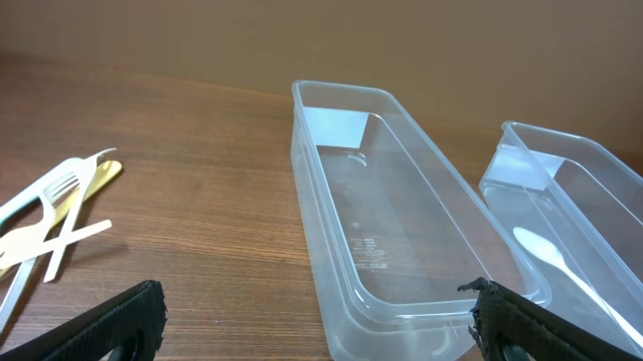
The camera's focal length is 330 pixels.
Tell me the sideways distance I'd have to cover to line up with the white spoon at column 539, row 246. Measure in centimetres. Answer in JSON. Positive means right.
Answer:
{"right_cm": 25.4}
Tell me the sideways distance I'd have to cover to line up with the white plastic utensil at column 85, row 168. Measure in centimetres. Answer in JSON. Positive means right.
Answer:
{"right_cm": -23.9}
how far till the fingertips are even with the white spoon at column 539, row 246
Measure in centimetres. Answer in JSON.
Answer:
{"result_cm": 23.6}
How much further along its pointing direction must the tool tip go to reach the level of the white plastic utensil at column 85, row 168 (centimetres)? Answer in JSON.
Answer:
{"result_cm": 22.8}
